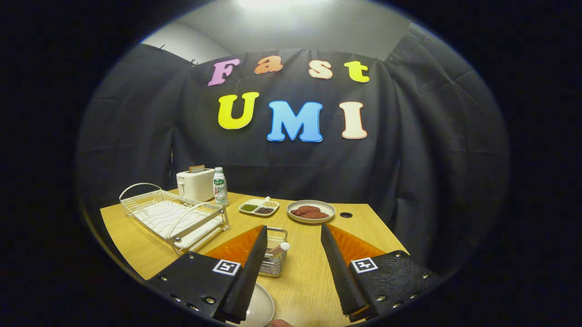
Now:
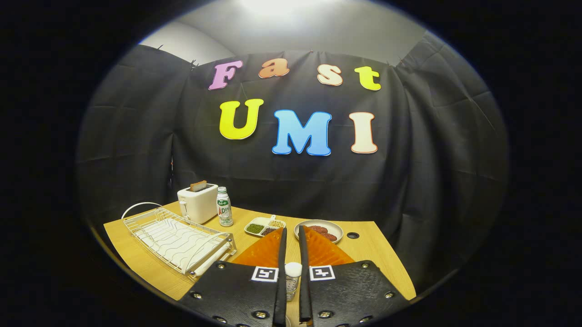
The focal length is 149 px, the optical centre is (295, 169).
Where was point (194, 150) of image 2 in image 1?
[194, 140]
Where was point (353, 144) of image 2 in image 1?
[343, 131]
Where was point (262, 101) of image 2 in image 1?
[257, 93]
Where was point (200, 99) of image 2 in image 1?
[200, 94]
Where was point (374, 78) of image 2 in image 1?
[363, 71]
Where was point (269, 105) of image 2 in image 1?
[264, 97]
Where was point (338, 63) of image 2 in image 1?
[329, 59]
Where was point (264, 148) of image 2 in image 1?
[259, 136]
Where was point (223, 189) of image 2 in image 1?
[220, 168]
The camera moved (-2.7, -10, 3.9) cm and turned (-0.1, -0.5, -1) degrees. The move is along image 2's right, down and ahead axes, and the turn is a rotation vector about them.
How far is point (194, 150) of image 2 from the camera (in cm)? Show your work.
Match in image 1: (194, 140)
Lens distortion: too large to triangulate
Depth by eye: about 85.8 cm
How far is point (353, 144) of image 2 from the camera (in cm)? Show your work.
Match in image 1: (343, 131)
Lens distortion: too large to triangulate
Depth by eye: about 80.6 cm
